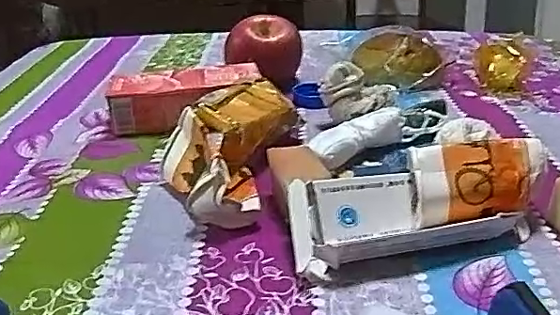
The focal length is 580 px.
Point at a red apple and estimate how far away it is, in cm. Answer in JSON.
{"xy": [259, 39], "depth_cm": 54.9}
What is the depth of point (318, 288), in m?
0.28
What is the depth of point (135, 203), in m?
0.37
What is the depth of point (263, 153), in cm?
42.8
